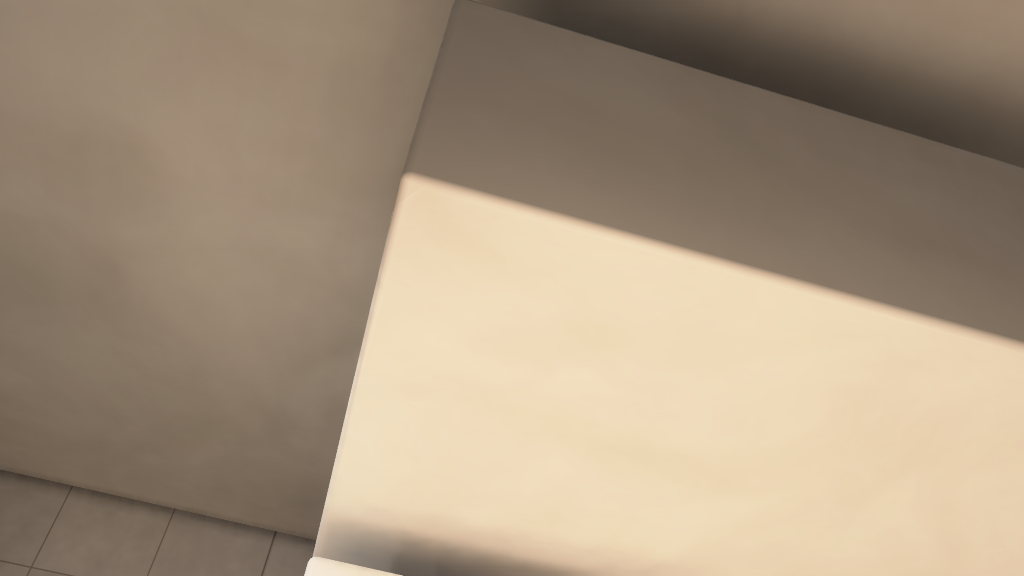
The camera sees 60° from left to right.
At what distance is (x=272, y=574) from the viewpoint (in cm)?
259.3

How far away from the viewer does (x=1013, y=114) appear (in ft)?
4.572

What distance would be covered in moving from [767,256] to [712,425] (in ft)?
0.796

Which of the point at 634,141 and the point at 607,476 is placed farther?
the point at 607,476

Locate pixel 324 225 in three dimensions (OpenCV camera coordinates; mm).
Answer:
(-363, -121, 1728)

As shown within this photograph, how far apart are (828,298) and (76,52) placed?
128.4 centimetres

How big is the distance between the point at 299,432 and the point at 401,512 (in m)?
1.111

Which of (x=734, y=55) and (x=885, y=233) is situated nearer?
(x=885, y=233)

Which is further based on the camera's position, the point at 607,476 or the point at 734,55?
the point at 734,55

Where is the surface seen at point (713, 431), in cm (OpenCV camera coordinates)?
(22.9, 16.3, 101.6)

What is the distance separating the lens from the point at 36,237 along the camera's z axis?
1.841 m

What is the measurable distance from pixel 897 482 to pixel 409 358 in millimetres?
590

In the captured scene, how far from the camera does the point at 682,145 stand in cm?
93.7

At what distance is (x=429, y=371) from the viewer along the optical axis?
0.992 metres

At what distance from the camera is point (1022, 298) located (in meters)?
0.918

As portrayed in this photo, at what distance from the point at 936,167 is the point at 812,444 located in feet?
1.166

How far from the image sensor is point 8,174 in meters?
1.719

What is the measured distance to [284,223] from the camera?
68.33 inches

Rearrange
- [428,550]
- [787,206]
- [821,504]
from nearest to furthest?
[787,206], [821,504], [428,550]

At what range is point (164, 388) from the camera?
7.182 ft

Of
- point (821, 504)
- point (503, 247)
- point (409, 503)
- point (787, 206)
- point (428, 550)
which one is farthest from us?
point (428, 550)

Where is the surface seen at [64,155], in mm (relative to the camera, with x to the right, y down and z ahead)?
(-836, -248, 1668)

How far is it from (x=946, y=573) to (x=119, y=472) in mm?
2147
